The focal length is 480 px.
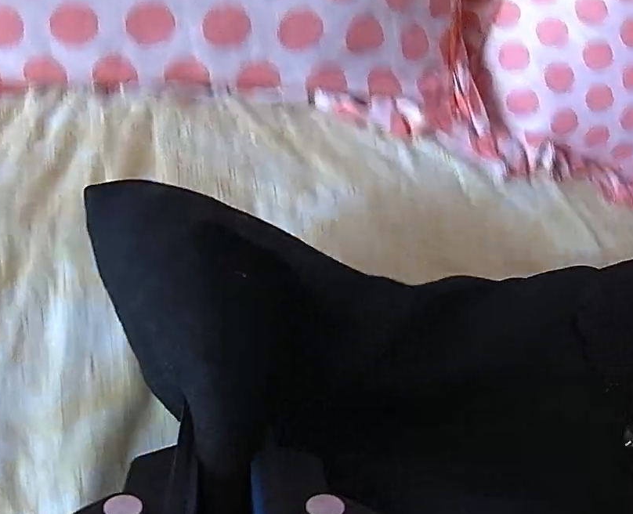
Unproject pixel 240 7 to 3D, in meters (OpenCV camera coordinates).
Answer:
(-0.039, -0.147, 0.254)

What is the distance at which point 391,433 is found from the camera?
14.5cm

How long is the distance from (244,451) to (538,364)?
149mm

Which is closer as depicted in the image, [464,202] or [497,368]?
[497,368]

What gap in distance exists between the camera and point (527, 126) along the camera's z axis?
15.00 inches

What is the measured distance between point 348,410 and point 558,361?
0.12 meters

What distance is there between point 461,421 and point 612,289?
0.14 metres

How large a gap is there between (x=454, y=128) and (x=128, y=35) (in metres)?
0.23

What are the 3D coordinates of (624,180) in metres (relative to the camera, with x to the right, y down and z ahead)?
(0.334, -0.086, 0.435)

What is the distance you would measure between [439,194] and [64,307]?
0.745 feet

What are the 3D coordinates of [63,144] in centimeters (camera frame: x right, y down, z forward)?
(-13.3, -6.3, 22.8)

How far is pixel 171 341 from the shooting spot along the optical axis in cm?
10.7

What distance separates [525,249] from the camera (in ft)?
0.97

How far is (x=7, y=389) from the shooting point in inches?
5.57

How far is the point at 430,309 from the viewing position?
18.1cm

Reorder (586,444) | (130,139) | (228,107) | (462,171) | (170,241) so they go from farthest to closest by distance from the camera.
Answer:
(462,171), (228,107), (130,139), (586,444), (170,241)

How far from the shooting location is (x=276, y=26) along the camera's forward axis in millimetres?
268

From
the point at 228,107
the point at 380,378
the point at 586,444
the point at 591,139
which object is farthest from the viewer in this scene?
the point at 591,139

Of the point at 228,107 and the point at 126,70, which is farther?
the point at 228,107

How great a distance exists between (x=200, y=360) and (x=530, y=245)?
0.866 feet

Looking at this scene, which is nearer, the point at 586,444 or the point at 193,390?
the point at 193,390

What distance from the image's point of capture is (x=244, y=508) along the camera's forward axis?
87 millimetres

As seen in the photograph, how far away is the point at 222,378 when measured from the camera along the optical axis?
0.10 m
